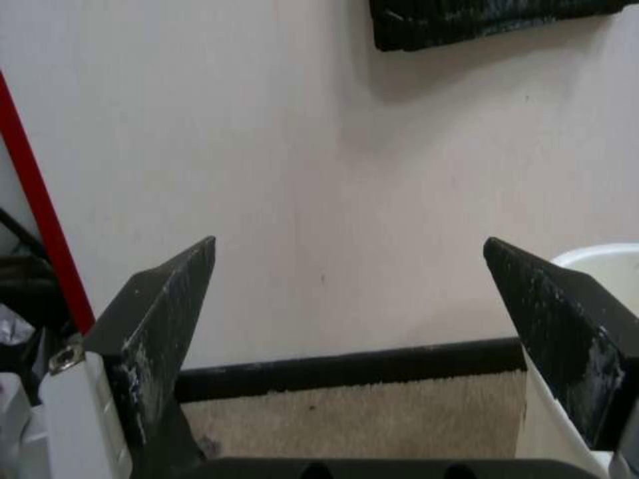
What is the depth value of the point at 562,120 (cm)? About 40.1 centimeters.
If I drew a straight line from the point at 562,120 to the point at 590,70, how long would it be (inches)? About 1.9 inches.
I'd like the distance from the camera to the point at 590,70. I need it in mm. About 381 millimeters.
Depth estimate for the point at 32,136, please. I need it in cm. About 42.3 centimeters.
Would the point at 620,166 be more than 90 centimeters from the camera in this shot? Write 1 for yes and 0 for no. 0
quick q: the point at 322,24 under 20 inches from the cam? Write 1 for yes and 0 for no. 1
